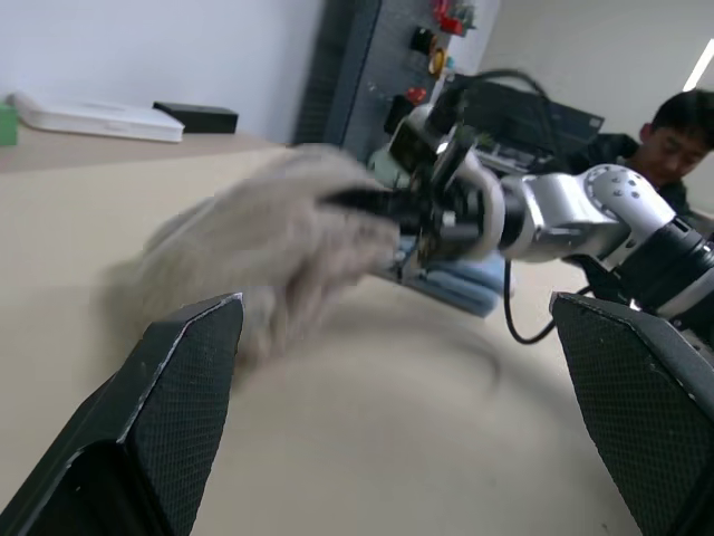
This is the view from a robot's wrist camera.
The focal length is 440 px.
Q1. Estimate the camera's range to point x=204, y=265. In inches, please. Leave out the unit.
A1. 8.8

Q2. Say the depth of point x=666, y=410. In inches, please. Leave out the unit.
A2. 2.5

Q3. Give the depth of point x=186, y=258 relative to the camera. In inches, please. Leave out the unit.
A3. 9.0

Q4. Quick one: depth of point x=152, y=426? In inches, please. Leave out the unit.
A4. 2.4

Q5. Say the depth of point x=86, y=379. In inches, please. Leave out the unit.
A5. 8.2

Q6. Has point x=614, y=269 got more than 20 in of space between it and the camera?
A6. no

